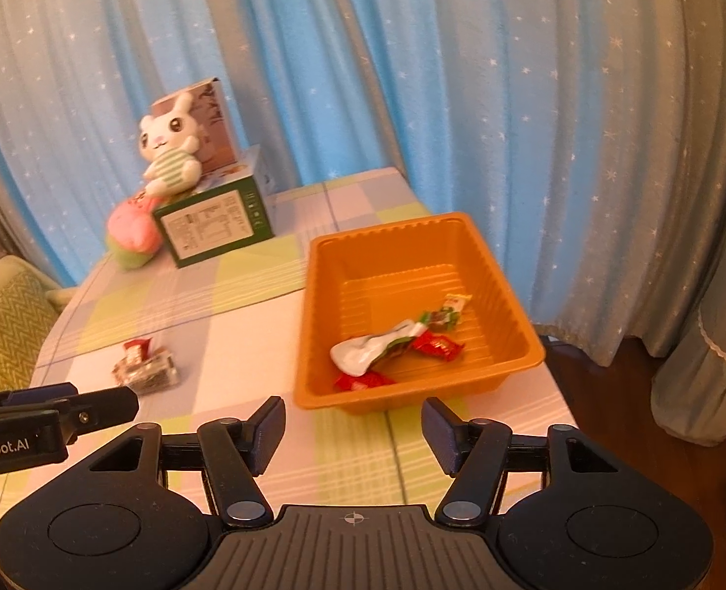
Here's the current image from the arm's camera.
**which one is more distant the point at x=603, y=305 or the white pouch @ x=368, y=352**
It would be the point at x=603, y=305.

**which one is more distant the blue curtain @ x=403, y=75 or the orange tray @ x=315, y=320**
It would be the blue curtain.

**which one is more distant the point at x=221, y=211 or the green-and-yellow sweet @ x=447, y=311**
It would be the point at x=221, y=211.

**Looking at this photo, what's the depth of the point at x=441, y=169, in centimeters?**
It's about 92.1 cm away.

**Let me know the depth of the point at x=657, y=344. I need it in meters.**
Roughly 1.056 m.

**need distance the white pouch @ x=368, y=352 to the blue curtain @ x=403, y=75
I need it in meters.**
Straight line: 0.692 m.

